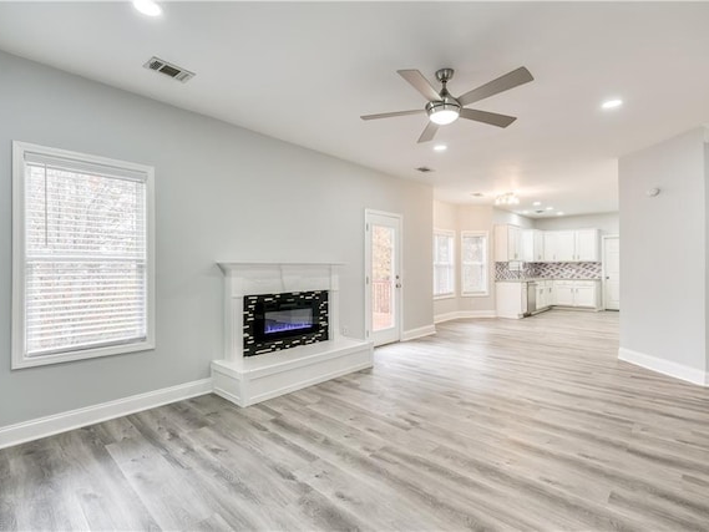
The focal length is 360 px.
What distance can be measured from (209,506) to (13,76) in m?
3.32

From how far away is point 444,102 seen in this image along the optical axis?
105 inches

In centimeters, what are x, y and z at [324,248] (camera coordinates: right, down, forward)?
(-41, -24, 498)

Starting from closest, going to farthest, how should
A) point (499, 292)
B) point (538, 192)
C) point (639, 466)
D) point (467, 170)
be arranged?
1. point (639, 466)
2. point (467, 170)
3. point (538, 192)
4. point (499, 292)

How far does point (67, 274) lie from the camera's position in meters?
2.95

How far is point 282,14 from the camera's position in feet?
7.36

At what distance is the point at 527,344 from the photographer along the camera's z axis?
5933 mm

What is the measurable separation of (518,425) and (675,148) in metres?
3.88

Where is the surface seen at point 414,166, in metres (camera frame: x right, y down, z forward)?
(0.92, -1.53, 5.53)

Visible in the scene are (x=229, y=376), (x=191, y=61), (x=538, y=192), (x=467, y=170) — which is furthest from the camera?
(x=538, y=192)

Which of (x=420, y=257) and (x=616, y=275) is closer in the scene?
(x=420, y=257)

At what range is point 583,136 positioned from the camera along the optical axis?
4237 mm

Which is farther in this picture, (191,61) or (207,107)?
(207,107)

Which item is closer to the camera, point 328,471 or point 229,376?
point 328,471

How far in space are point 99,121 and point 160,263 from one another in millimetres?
1298

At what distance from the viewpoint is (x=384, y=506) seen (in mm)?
1968

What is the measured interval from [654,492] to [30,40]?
4934 millimetres

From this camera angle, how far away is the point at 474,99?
2508 millimetres

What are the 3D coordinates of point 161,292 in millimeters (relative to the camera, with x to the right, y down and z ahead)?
(-1818, 248, 3437)

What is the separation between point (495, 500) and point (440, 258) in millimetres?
7038

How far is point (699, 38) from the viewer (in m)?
2.39

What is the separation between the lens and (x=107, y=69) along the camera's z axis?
2.90 meters

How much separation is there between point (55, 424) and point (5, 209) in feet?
5.48
